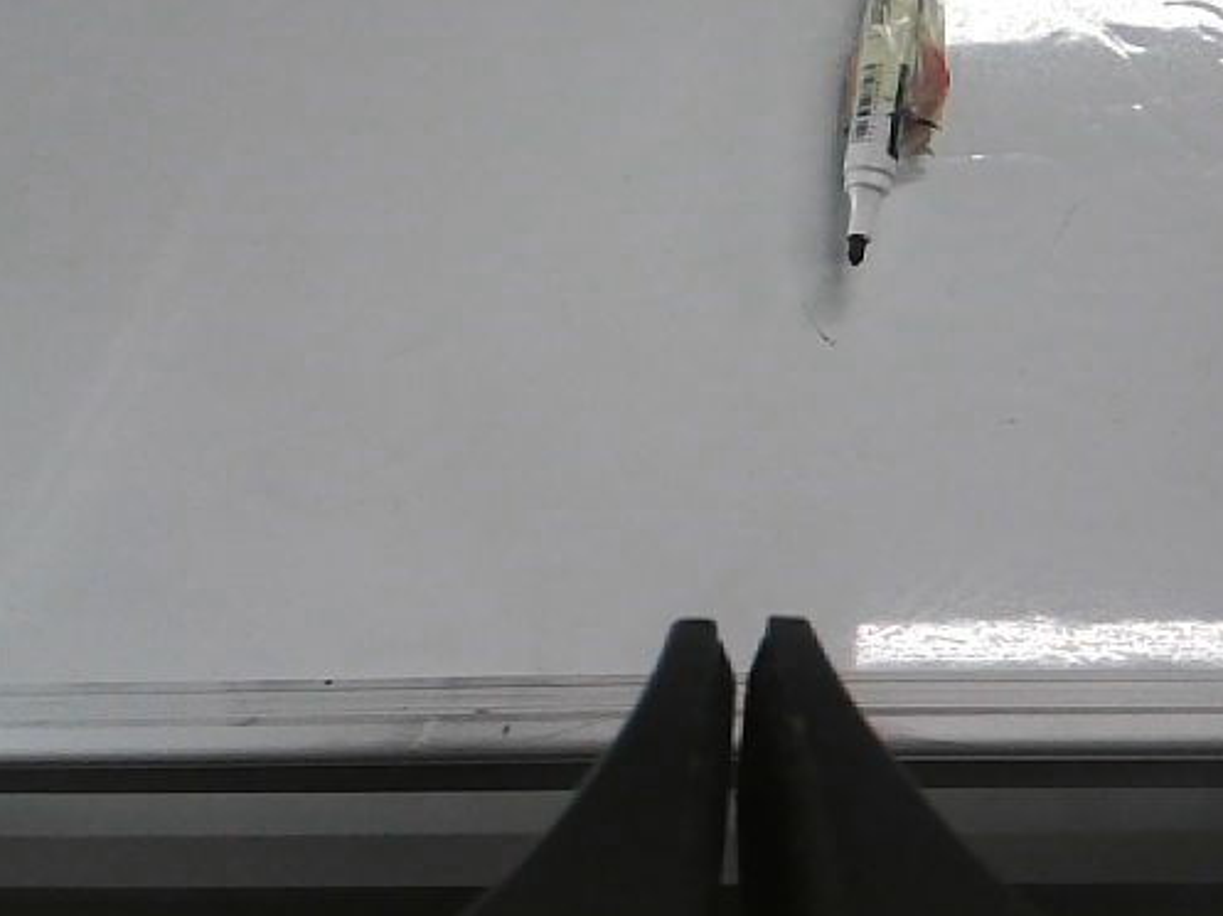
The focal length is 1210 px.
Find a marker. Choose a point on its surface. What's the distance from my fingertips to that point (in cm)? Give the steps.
Where the fingertips would meet: pixel (735, 707), depth ≈ 11.6 cm
Marker: pixel (889, 35), depth ≈ 34.0 cm
Ahead = object depth - fingertip depth = 34.0 - 11.6 = 22.4 cm
Right of the fingertips ≈ 4.2 cm
Down from the fingertips ≈ -12.4 cm
Total distance = √(ahead² + right² + down²) = √(22.4² + 4.2² + (-12.4)²) = 25.9 cm
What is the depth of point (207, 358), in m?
0.342
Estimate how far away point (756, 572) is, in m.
0.322
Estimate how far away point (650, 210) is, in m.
0.354
